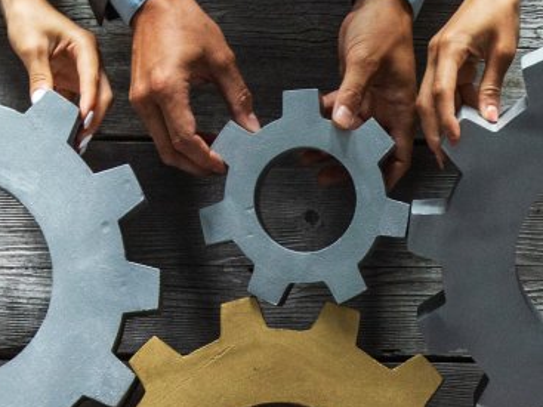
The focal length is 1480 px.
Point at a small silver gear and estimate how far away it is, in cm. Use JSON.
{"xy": [249, 179], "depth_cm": 112.3}
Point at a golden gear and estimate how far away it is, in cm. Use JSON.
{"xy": [235, 391], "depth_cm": 115.6}
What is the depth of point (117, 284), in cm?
112.3
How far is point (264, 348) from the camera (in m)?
1.15
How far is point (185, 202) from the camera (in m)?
1.25
